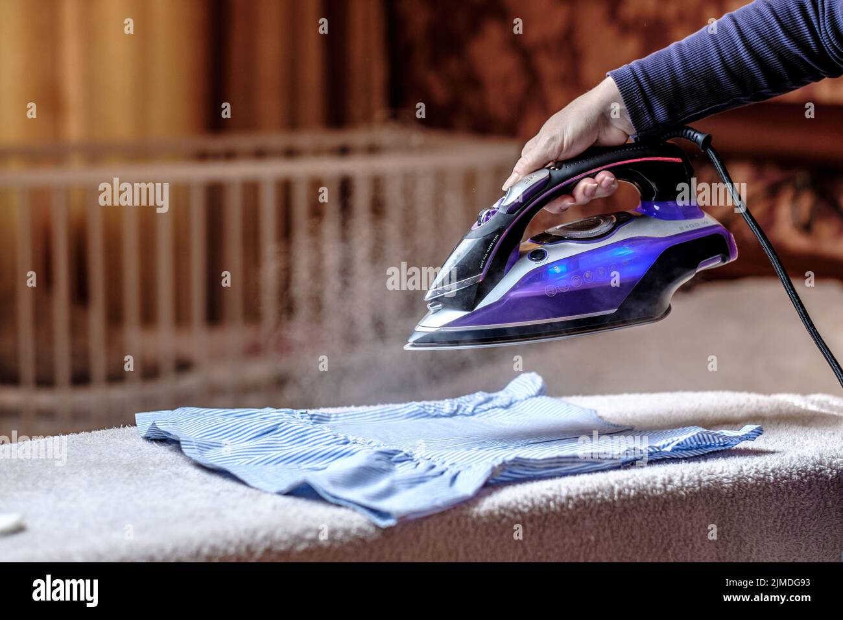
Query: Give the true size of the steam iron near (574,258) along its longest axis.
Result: around 280mm
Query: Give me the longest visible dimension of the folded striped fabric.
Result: Approximately 519mm.
